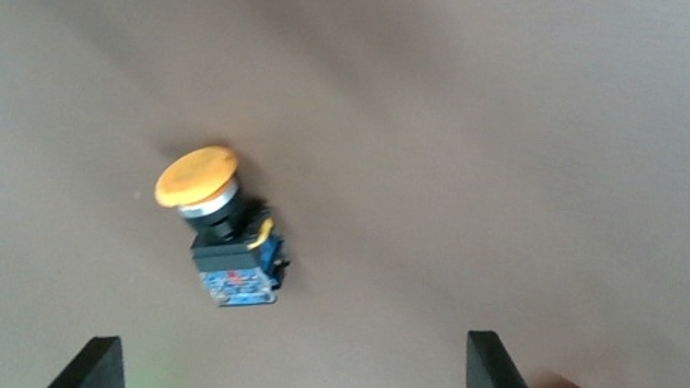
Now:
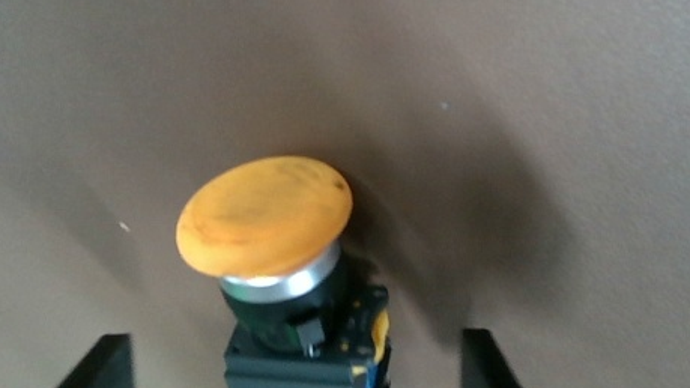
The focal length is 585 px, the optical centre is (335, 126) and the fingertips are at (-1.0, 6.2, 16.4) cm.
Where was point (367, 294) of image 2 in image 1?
[259, 210]
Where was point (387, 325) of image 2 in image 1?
[270, 225]
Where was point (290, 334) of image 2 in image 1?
[213, 231]
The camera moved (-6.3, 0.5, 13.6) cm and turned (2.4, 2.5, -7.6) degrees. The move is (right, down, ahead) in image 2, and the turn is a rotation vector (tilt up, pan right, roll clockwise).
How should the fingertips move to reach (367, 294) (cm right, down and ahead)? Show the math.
Same point in image 1: (259, 210)
Lens distortion: small
Without the rotation = (259, 210) rotated by (-2.4, -2.5, 7.6) degrees = (220, 223)
Disparity in x = 220 - 367 = -147 px
Pixels from centre = 220 - 335 = -115 px
Depth = (focal length * move right - pixels from centre * move ahead) / disparity = (585 * (-6.3) - (-115) * 13.6) / (-147) = (-3685.5 - (-1564)) / (-147) = -2121.5 / (-147) = 14.4 cm
Right of the camera = (x - centre x) * depth / focal length = (367 - 335) * 14.4 / 585 = 0.8 cm
Down from the camera = (y - centre y) * depth / focal length = (294 - 126) * 14.4 / 585 = 4.1 cm
Offset = (right, down, depth) - fingertips = (0.8, 4.1, 14.4) - (-1.0, 6.2, 16.4) = (1.8, -2.1, -2.0) cm
Between the fingers? no
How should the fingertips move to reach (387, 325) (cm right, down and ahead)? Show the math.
Same point in image 1: (270, 225)
Lens distortion: small
Without the rotation = (270, 225) rotated by (-2.4, -2.5, 7.6) degrees = (229, 240)
Disparity in x = 229 - 387 = -158 px
Pixels from centre = 229 - 335 = -106 px
Depth = (focal length * move right - pixels from centre * move ahead) / disparity = (585 * (-6.3) - (-106) * 13.6) / (-158) = (-3685.5 - (-1441.6)) / (-158) = -2243.9 / (-158) = 14.2 cm
Right of the camera = (x - centre x) * depth / focal length = (387 - 335) * 14.2 / 585 = 1.3 cm
Down from the camera = (y - centre y) * depth / focal length = (325 - 126) * 14.2 / 585 = 4.8 cm
Offset = (right, down, depth) - fingertips = (1.3, 4.8, 14.2) - (-1.0, 6.2, 16.4) = (2.3, -1.4, -2.2) cm
Between the fingers? maybe
